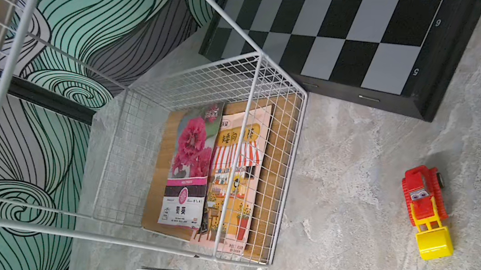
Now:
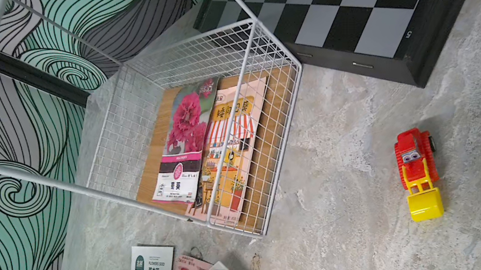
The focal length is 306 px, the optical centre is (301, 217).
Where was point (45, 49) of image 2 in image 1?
[51, 69]
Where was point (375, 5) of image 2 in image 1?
[381, 40]
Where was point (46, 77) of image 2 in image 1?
[52, 96]
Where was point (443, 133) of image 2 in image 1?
[452, 169]
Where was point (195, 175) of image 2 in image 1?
[200, 200]
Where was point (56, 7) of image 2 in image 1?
[63, 31]
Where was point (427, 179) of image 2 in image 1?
[435, 218]
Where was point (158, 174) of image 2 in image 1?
[163, 197]
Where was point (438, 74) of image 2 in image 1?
[445, 109]
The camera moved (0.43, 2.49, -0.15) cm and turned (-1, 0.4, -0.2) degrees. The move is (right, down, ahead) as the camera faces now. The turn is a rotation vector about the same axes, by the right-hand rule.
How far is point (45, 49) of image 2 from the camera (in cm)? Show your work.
Match in image 1: (51, 69)
Lens distortion: small, but non-square pixels can throw off triangulation
Depth by eye ≈ 65.0 cm
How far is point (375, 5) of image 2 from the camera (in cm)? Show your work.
Match in image 1: (381, 40)
Lens distortion: small, but non-square pixels can throw off triangulation
Depth by eye ≈ 28.1 cm
